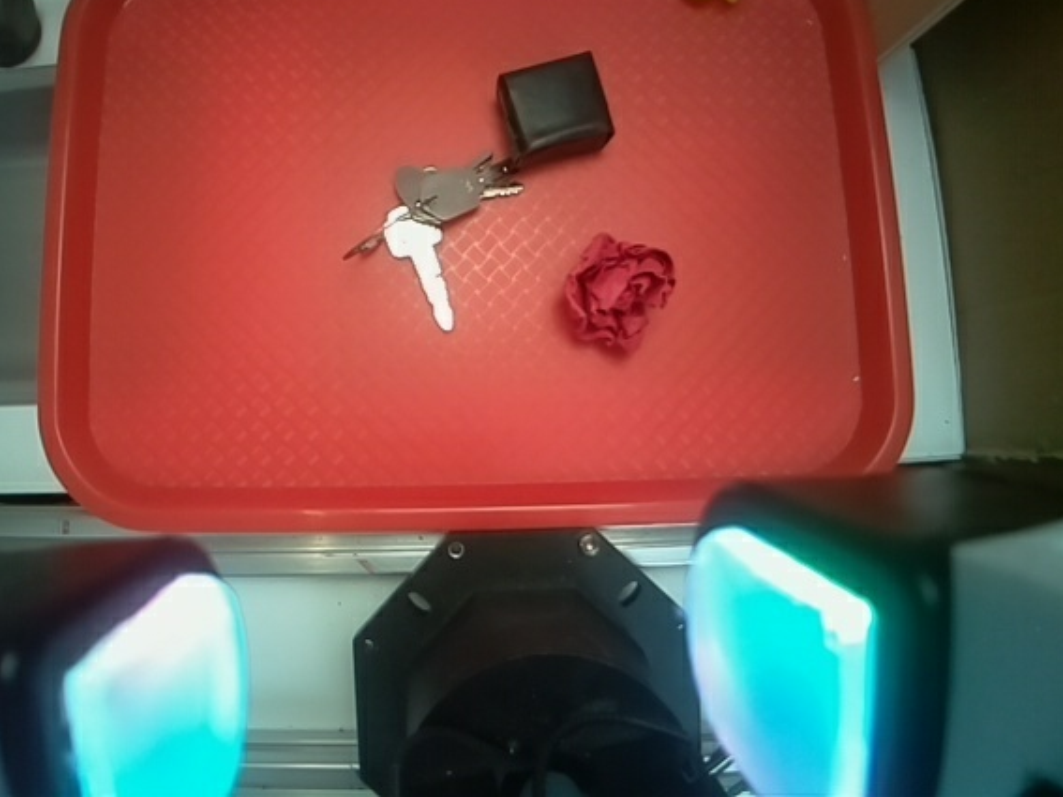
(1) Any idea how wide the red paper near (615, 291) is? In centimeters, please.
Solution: 4.1 cm, roughly.
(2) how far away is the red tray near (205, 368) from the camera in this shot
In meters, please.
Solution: It's roughly 0.295 m from the lens.
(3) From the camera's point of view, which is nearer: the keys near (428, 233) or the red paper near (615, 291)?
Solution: The red paper is closer.
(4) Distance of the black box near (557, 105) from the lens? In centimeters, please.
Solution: The camera is 28.9 cm from the black box near (557, 105).
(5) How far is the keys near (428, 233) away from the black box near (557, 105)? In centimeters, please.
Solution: ~8.6 cm
